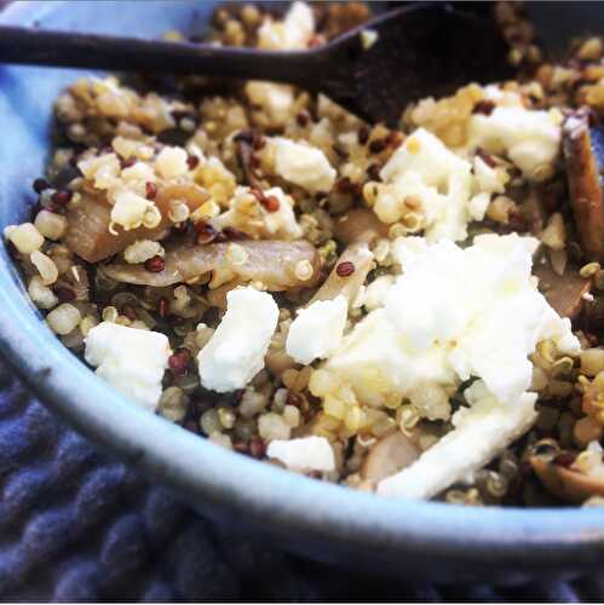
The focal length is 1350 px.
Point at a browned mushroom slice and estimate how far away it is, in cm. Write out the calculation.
Position in the image: (219, 259)
Edges: (103, 271), (318, 261)
Span in the image = sqrt((318 - 103)**2 + (271 - 261)**2) = 215 px
Actual span ~ 2.9 cm
Depth = focal length * actual span / span in the image = 1350 * 2.9 / 215 = 18.2 cm
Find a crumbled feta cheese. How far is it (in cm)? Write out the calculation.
Position in the image: (454, 322)
Edges: (326, 366), (539, 293)
Span in the image = sqrt((539 - 326)**2 + (366 - 293)**2) = 225 px
Actual span ~ 2.8 cm
Depth = focal length * actual span / span in the image = 1350 * 2.8 / 225 = 16.8 cm
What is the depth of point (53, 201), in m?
0.190
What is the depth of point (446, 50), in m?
0.228
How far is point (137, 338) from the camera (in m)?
0.172
